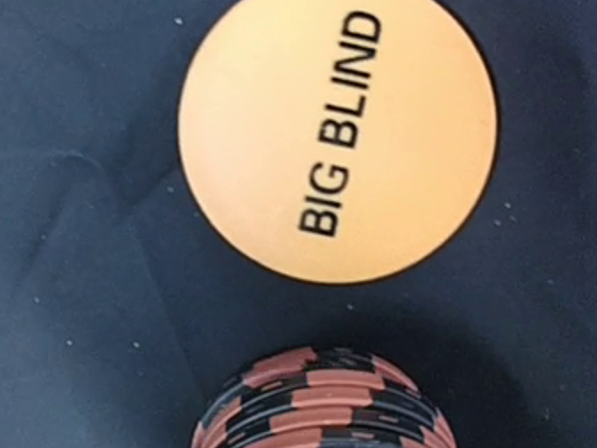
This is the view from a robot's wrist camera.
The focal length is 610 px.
Input: What's the depth to the surface at (469, 443)?
A. 2.4 inches
B. 4.1 inches
Output: B
Input: Please report the distance between the lens and the surface at (160, 392).
A. 1.9 inches
B. 4.0 inches
C. 8.7 inches
D. 0.9 inches
Output: B
Input: Is the surface at (150, 441) less than 2 inches out from the lens?
A. Yes
B. No
Output: B
Input: Give me the depth of the surface at (240, 210).
A. 2.0 inches
B. 3.6 inches
Output: B
Input: Would you say the surface at (143, 237) sits under 1.6 inches away from the camera?
A. No
B. Yes
Output: A
Input: At what distance from the camera does the surface at (585, 416) appear?
A. 4.0 inches
B. 2.3 inches
Output: A
